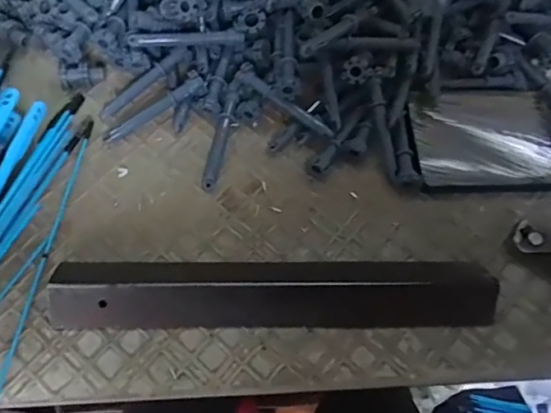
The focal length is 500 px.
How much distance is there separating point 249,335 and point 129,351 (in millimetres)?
86

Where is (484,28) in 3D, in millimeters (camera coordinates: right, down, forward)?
(189, -162, 479)

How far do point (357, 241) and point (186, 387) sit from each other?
16.8 centimetres

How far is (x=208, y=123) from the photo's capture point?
42.9 centimetres

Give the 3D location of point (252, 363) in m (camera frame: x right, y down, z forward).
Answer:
(-0.017, 0.111, 0.354)

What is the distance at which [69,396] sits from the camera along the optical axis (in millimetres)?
328

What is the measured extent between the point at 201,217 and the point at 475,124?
24.8 cm

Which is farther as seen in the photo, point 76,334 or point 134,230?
point 134,230

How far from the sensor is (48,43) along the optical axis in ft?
1.407

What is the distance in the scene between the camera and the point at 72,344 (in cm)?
34.2

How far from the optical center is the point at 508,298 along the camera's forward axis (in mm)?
393

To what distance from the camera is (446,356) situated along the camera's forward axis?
1.218 ft

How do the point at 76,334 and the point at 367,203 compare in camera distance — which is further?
the point at 367,203

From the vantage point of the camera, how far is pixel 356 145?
0.418m

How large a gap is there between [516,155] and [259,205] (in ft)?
0.729

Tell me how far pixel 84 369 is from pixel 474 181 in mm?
337

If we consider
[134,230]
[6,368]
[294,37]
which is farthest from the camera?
[294,37]

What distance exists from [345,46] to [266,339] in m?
0.247

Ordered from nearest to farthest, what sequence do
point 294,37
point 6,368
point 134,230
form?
point 6,368 < point 134,230 < point 294,37

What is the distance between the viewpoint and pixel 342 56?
1.449 ft

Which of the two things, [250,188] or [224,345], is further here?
[250,188]

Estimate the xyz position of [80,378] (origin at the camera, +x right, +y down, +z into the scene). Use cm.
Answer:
(-13.4, 11.8, 33.4)

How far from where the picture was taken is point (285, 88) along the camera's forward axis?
40.7 centimetres
